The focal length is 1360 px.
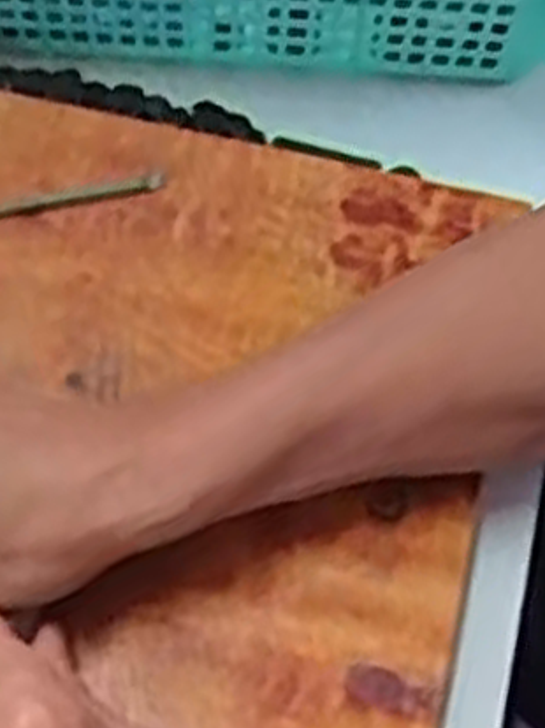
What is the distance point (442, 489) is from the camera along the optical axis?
48.6cm

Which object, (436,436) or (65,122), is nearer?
(436,436)

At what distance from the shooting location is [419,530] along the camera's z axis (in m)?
0.48

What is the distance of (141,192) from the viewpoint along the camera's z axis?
0.56m

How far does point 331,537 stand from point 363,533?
11mm

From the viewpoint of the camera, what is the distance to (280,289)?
0.54 m

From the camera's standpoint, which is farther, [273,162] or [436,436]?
[273,162]

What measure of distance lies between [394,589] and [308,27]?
260 mm

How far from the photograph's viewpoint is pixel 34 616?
0.43m

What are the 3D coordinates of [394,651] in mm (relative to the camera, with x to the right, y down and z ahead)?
(40, 94, 456)

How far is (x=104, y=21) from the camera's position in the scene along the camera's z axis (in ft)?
1.98

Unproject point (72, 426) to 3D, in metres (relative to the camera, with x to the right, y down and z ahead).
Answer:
(-0.063, 0.020, 0.427)

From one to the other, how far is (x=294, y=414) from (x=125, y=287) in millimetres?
127

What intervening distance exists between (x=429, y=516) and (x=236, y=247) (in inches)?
5.51

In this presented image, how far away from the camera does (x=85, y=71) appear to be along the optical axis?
0.62 metres

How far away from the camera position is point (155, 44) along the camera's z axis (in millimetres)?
616

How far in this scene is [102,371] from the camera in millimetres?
512

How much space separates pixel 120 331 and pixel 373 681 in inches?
6.47

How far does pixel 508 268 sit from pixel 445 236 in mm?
117

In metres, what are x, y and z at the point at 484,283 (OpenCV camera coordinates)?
(0.068, -0.026, 0.445)
